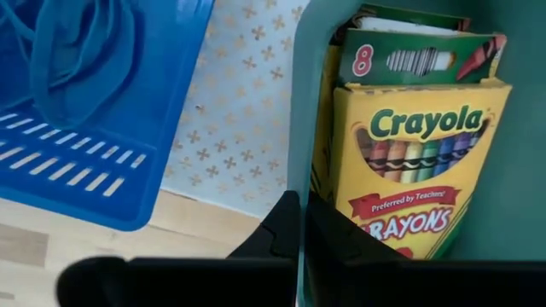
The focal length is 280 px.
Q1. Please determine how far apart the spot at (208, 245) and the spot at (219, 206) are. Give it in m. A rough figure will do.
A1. 0.05 meters

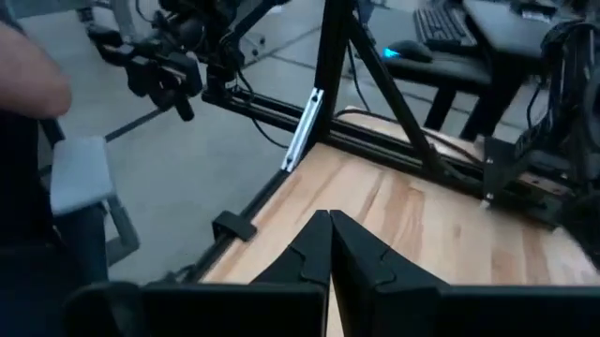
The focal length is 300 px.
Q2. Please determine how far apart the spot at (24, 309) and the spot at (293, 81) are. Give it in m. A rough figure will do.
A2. 2.49 meters

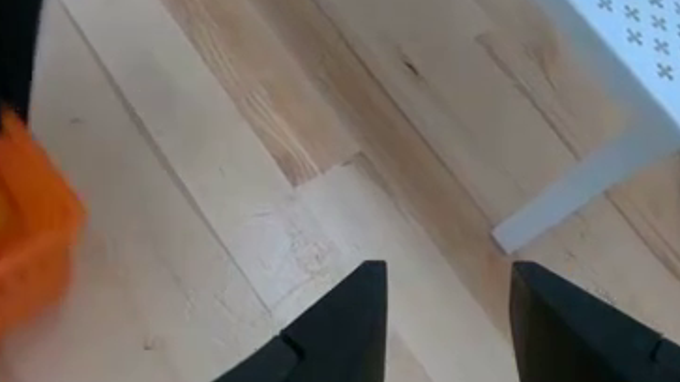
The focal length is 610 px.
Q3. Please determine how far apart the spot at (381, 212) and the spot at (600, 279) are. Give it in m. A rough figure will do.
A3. 0.13 meters

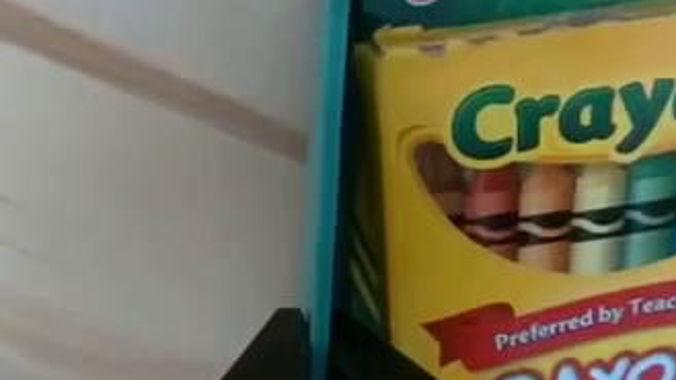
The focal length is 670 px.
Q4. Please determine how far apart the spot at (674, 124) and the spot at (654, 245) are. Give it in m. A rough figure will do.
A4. 0.02 meters

